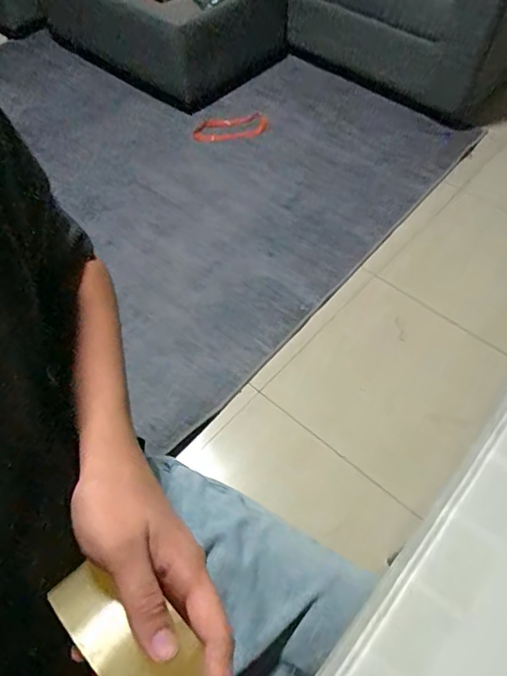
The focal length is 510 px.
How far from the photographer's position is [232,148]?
1693 millimetres

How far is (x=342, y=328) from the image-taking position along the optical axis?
4.418ft

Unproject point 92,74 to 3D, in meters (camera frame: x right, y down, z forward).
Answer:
(-0.627, -1.026, 1.973)

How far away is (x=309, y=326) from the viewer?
53.07 inches

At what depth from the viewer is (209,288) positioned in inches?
55.09

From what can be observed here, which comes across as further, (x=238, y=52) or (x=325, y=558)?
(x=238, y=52)

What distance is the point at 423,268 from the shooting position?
207.2 centimetres

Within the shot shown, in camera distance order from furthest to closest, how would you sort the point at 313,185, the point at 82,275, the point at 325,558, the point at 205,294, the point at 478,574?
the point at 313,185 > the point at 205,294 > the point at 325,558 > the point at 82,275 > the point at 478,574

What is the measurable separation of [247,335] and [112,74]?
51.92 inches

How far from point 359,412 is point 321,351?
19.1 cm

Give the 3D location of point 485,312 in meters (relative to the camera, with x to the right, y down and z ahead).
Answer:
(0.944, -0.104, 2.062)

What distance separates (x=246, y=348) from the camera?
1.287m

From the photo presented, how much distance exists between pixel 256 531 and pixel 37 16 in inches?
87.91

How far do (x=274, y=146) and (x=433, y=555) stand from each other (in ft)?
5.189

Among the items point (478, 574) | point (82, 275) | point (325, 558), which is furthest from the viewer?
point (325, 558)

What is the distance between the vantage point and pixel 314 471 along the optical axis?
1.126m

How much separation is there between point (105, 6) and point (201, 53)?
1.288 ft

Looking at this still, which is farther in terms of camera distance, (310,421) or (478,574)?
(310,421)

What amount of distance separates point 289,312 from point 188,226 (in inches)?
16.57

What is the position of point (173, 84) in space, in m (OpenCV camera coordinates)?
(-0.293, -0.929, 1.859)

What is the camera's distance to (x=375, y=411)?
1.211 meters

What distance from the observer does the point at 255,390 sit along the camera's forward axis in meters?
1.232

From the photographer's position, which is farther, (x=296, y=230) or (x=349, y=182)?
(x=349, y=182)
